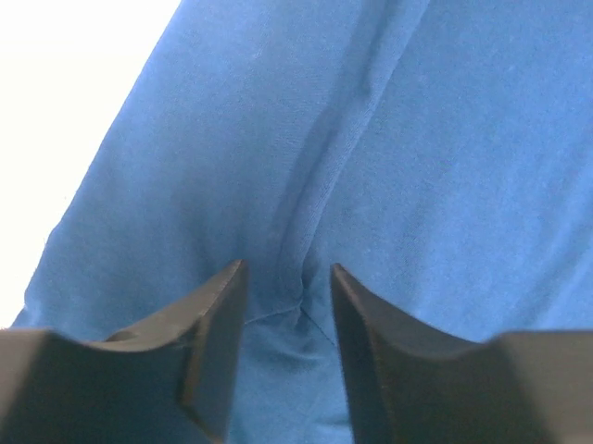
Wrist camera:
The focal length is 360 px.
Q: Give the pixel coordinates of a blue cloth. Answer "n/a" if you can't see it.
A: <417, 139>
